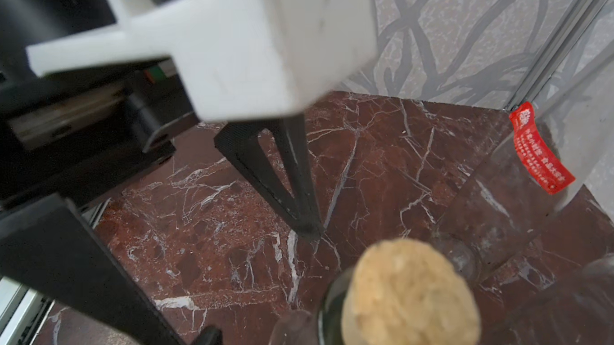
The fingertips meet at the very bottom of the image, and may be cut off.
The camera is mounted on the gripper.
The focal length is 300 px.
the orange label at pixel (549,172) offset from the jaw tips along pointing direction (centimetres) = 14.3
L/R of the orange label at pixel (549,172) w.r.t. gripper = right
